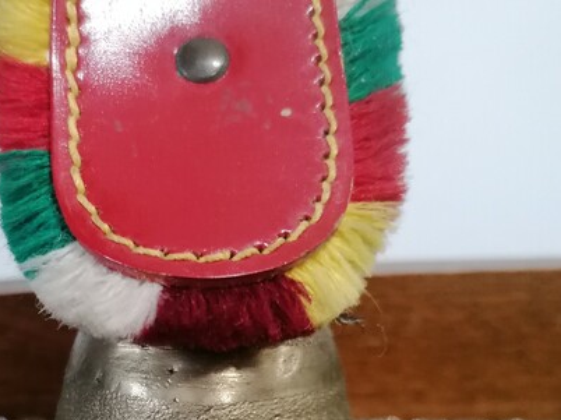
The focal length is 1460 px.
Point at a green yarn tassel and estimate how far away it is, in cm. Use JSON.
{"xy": [30, 204], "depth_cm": 26.3}
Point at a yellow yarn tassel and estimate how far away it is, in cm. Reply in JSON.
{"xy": [343, 261], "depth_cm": 26.2}
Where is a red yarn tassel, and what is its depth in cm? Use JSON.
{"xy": [230, 316], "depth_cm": 25.7}
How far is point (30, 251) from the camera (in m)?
0.265
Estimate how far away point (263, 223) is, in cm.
25.6
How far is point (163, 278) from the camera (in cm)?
25.5
